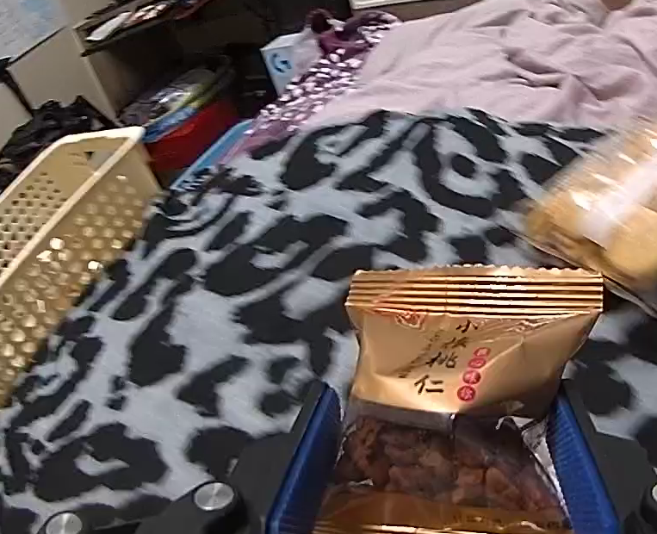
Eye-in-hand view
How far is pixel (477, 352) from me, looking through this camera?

109 mm

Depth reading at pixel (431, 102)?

663 mm

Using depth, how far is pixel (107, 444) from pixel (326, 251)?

141 mm

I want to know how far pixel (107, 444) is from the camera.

218 mm

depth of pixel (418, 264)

230 mm

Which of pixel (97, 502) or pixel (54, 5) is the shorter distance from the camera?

pixel (97, 502)

